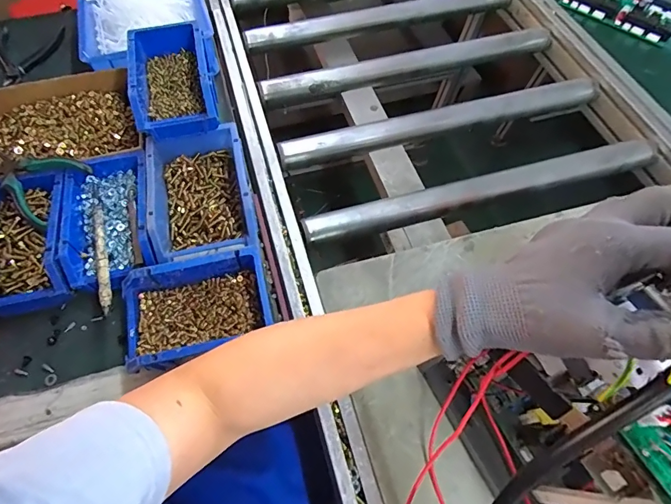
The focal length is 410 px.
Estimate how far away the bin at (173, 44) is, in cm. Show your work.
Edge pixels: (173, 24), (173, 137)
Physical size ≈ 15.3 cm
Apparent size = 137 - 24 = 113 px
Distance = focal length × physical size / apparent size = 410 × 15.3 / 113 = 55.5 cm
